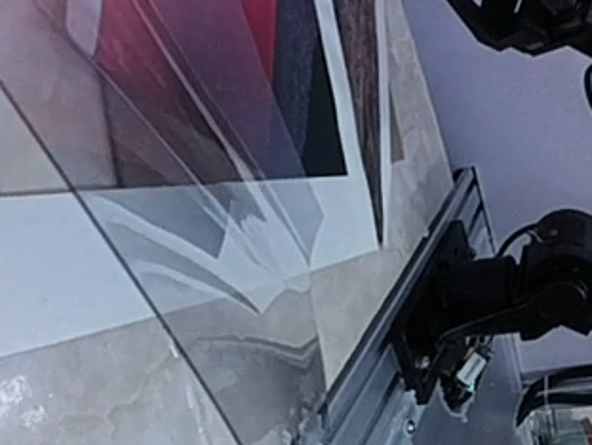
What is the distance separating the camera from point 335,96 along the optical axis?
16.73 inches

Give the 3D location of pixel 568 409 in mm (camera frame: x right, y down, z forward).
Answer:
(362, 252, 827)

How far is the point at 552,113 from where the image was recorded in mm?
643

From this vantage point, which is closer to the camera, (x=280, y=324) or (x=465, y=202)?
(x=280, y=324)

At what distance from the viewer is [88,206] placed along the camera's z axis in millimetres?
238

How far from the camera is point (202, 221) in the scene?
0.969 feet

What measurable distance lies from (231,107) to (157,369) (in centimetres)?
13.5

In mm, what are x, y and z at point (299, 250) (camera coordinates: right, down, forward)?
(2, 15, 365)

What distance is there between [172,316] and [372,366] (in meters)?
0.19

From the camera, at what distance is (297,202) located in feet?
1.21

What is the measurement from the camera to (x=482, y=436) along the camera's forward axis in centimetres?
60.6

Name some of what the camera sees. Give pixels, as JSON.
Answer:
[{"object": "clear sheet", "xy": [120, 174]}]

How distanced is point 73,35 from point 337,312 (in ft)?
0.74

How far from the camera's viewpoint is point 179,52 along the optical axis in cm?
29.4

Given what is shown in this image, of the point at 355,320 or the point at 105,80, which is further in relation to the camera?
the point at 355,320

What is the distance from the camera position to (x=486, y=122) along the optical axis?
2.219ft

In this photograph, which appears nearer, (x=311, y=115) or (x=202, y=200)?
(x=202, y=200)

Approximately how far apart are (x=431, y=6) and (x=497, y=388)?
402mm
